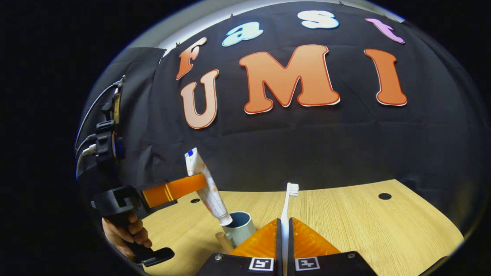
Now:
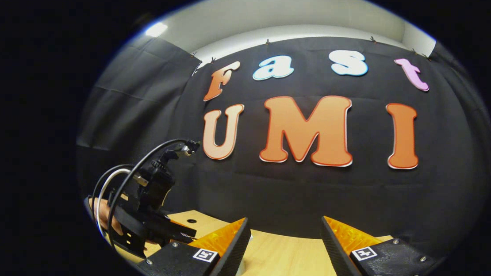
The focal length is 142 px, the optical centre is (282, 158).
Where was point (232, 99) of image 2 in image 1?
[204, 69]
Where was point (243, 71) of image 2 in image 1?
[211, 43]
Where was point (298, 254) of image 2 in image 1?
[309, 205]
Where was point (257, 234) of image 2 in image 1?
[261, 194]
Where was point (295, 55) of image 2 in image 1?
[262, 20]
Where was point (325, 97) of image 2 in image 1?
[300, 46]
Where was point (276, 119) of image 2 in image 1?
[254, 73]
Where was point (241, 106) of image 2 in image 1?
[216, 71]
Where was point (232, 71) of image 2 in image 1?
[200, 46]
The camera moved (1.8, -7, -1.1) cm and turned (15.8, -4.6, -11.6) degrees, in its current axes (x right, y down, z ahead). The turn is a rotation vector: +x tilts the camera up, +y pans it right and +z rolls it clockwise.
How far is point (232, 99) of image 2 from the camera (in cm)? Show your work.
In image 1: (204, 69)
Lens distortion: too large to triangulate
Depth: about 66.8 cm
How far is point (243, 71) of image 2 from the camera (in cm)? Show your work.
In image 1: (211, 43)
Lens distortion: too large to triangulate
Depth: about 68.0 cm
